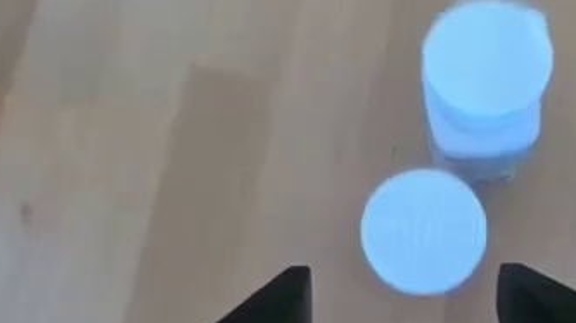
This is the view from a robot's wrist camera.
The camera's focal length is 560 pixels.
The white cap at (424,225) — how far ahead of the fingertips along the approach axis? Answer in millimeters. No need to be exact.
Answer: 58 mm.
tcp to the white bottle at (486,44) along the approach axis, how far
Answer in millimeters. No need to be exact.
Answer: 79 mm.
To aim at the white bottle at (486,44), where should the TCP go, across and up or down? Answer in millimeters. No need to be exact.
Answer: 28 mm right, 40 mm up.
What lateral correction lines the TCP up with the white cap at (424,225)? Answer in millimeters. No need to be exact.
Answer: 9 mm right.
